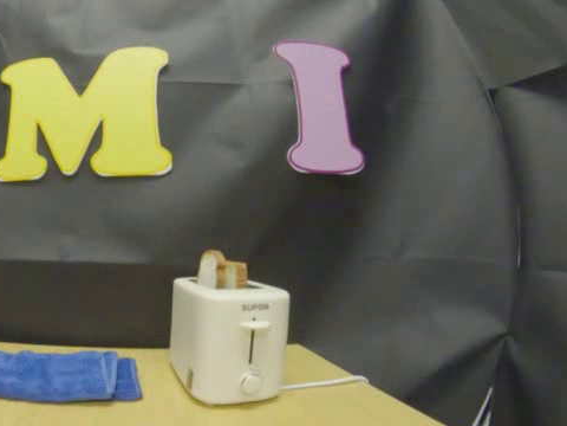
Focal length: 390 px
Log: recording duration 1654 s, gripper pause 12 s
**Question:** How far away from the viewer does the folded blue towel at pixel (11,372) sit in inches? No need to be exact.
**Answer:** 16

**Question:** Please tell me the depth of the white toaster at pixel (229,339) as seen from the camera. Answer in inches. No need to be exact.
**Answer:** 17

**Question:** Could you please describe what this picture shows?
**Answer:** A toaster holding bread sits on a light wooden table near a folded blue cloth, with large colorful letters on a dark backdrop behind.

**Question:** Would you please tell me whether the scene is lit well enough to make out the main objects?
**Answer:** Yes, the lighting is good enough to see the main objects clearly.

**Question:** How far apart, point to point, are the surface at (288,370) and the folded blue towel at pixel (11,372) in inches? No need to be exact.
**Answer:** 17

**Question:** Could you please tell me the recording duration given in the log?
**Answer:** The recording duration is 1654 s.

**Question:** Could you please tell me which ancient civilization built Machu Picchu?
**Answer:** The Inca civilization

**Question:** If I'm looking through this camera, how far away is the surface at (49,195) in inches? No need to be exact.
**Answer:** 26

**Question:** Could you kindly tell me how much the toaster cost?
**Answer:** I'm sorry, but I can't tell the price from the photo.

